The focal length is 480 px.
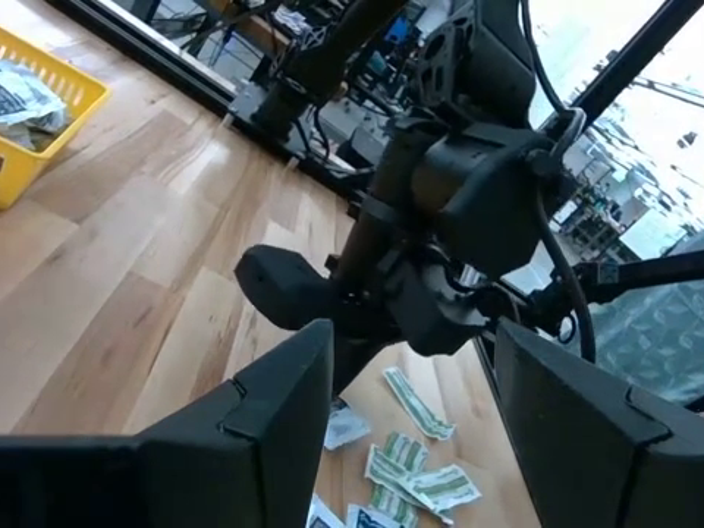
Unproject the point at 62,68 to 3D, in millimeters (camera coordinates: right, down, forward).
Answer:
(-234, -159, 394)

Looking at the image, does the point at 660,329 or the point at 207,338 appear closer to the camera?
the point at 207,338

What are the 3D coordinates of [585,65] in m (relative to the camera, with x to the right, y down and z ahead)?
(1.839, -1.562, 3.639)

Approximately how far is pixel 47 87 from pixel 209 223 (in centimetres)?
16.4

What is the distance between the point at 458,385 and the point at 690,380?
199.2 centimetres

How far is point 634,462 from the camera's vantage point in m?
0.057

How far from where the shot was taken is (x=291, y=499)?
72 mm

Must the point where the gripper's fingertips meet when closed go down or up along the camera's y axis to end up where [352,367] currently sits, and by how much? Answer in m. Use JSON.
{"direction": "down", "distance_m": 0.056}

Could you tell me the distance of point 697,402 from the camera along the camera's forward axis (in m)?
1.919

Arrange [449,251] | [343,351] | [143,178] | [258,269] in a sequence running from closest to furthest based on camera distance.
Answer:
[449,251], [258,269], [343,351], [143,178]

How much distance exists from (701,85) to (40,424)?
4417 mm

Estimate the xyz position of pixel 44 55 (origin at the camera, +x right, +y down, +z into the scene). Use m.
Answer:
(-0.244, -0.166, 0.387)

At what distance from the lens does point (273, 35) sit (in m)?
1.676

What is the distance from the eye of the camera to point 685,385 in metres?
1.963

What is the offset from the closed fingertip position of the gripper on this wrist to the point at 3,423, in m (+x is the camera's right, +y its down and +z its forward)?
(-0.177, 0.054, 0.117)

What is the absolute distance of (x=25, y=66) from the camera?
387mm

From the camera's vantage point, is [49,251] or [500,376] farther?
[49,251]

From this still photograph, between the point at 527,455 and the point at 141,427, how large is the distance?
0.238 metres

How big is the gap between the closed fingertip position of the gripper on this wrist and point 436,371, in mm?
425

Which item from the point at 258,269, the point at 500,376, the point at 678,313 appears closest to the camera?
the point at 500,376

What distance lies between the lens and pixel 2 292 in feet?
0.906

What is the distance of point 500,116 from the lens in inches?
11.31

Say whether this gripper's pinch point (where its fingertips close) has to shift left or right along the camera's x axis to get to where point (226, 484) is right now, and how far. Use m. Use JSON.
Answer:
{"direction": "left", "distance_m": 0.028}

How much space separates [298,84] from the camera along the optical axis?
0.665 m

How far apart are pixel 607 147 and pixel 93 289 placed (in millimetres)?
4346

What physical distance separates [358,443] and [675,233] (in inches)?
156.55

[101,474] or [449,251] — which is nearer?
[101,474]
